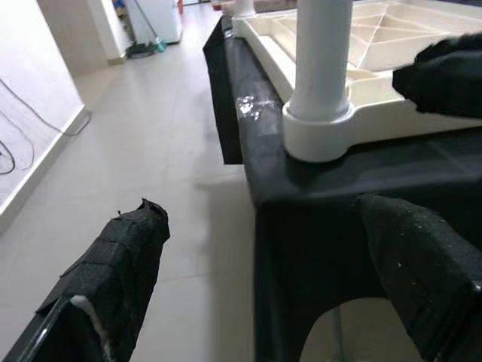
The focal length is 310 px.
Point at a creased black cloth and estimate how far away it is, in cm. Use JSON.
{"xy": [429, 268], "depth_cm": 6.9}
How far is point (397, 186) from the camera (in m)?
0.21
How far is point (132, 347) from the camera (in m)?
0.08
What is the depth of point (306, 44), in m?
0.20
